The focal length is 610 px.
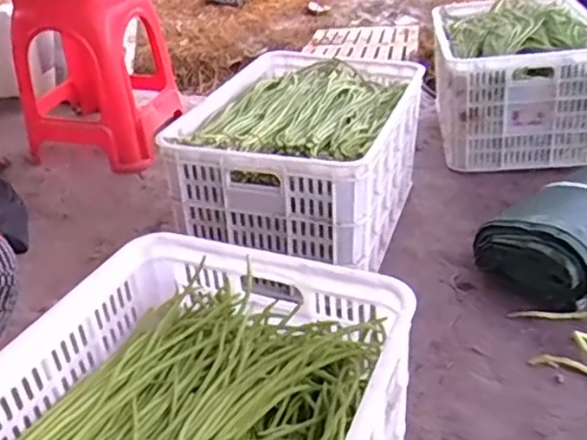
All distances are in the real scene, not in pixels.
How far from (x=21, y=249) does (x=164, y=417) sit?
1.193ft

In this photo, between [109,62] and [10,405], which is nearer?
[10,405]

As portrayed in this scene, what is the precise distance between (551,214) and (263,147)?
568 millimetres

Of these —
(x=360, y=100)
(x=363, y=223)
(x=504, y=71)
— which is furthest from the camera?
(x=504, y=71)

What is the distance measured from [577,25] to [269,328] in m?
1.178

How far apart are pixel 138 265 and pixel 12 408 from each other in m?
0.250

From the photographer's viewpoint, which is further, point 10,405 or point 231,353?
point 231,353

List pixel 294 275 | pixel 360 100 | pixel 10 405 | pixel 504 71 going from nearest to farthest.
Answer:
1. pixel 10 405
2. pixel 294 275
3. pixel 360 100
4. pixel 504 71

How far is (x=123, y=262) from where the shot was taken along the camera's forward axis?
84.7 centimetres

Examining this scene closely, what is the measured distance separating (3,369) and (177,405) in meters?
0.206

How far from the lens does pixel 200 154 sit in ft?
3.620

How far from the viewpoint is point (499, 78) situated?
4.882 ft

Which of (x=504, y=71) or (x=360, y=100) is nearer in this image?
(x=360, y=100)

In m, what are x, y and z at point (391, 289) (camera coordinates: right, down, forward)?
(0.121, 0.086, 0.754)

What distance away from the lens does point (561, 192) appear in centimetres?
128.6

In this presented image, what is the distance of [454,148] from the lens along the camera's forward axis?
5.333ft

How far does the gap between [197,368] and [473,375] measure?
0.499 m

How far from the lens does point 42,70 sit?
84.20 inches

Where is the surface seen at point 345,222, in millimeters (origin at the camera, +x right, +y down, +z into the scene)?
(92, 4, 1092)

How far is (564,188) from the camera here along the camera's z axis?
4.320ft

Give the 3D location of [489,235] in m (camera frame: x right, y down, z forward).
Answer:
(0.393, 0.030, 1.226)

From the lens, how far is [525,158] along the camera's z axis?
1608 millimetres

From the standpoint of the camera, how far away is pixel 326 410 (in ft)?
2.408
